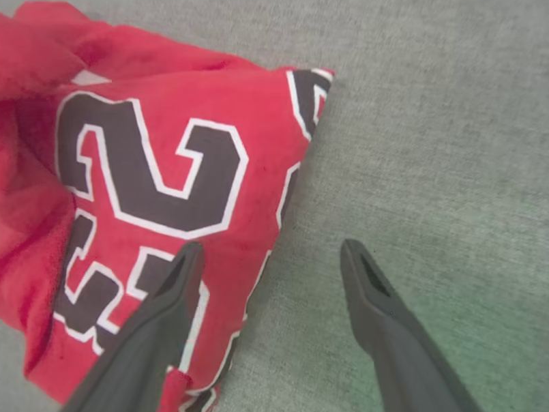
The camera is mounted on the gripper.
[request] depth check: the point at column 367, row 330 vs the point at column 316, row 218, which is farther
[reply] point at column 316, row 218
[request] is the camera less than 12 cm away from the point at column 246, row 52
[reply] No.
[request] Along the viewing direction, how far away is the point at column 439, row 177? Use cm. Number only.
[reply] 13.8
